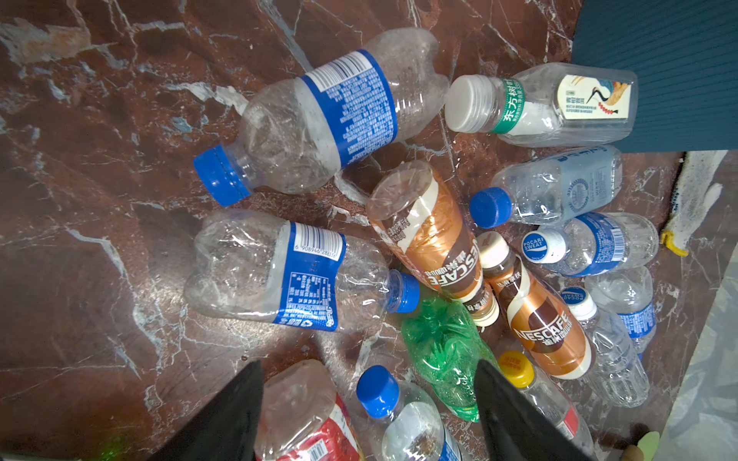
To place the blue cap seen at [219, 171] at the blue-labelled bottle seen at [549, 189], the robot would have to move it horizontally to the right in the image.
The blue-labelled bottle seen at [549, 189], when compared with the blue-capped bottle seen at [321, 119] in the photo, sits on the right.
Pushing the blue-capped bottle seen at [321, 119] to the blue-labelled bottle seen at [549, 189] moves it, in depth from the camera, farther
The horizontal direction the blue cap seen at [219, 171] must move in the image to reach the green bottle seen at [447, 348] is right.
The green bottle seen at [447, 348] is the target; the vertical direction the blue-labelled bottle seen at [549, 189] needs to travel in the image is down.
Along the image's vertical axis, the green bottle seen at [447, 348] is displaced from the blue-capped bottle seen at [321, 119] in this direction: down.
In image terms, the vertical direction the green bottle seen at [447, 348] must move to reach the blue cap seen at [219, 171] is up.
